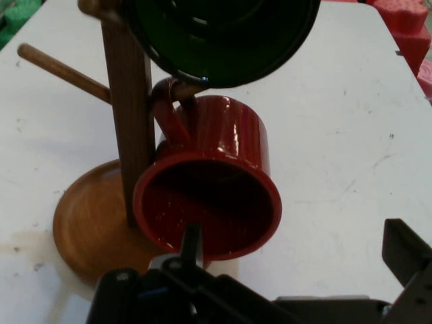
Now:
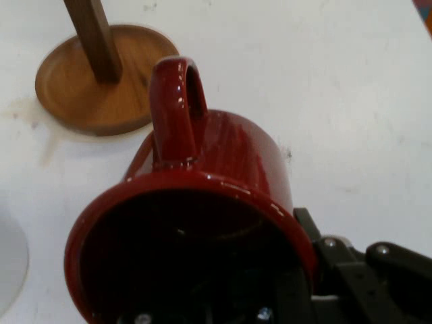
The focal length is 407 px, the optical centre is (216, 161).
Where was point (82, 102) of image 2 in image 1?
[107, 250]
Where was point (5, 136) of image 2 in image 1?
[2, 280]
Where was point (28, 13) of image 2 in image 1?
[54, 123]
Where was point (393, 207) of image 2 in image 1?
out of view
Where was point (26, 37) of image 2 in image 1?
[47, 151]
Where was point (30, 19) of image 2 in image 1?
[55, 130]
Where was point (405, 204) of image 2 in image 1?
out of view
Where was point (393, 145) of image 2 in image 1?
out of view
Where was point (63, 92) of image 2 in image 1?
[85, 233]
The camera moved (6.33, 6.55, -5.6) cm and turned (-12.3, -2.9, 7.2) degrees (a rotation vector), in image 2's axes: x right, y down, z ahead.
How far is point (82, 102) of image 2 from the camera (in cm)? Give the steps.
In image 1: (107, 250)
Lens distortion: small
Corrected for the turn = (107, 250) rotated by (12.3, 2.9, -7.2) degrees = (137, 172)
Parallax in y = 172 - 102 = 70 px
Pixels from centre = 172 - 161 = 11 px
Depth = (focal length × move down - pixels from centre × move ahead) / parallax = (407 × 6.55 - 11 × (-5.6)) / 70 = (2665.85 - (-61.6)) / 70 = 2727.45 / 70 = 39.0 cm
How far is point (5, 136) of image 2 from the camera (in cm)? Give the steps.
In image 1: (2, 280)
Lens distortion: small
Corrected for the turn = (2, 280) rotated by (12.3, 2.9, -7.2) degrees = (46, 211)
Parallax in y = 211 - 136 = 75 px
Pixels from centre = 211 - 161 = 50 px
Depth = (focal length × move down - pixels from centre × move ahead) / parallax = (407 × 6.55 - 50 × (-5.6)) / 75 = (2665.85 - (-280)) / 75 = 2945.85 / 75 = 39.3 cm
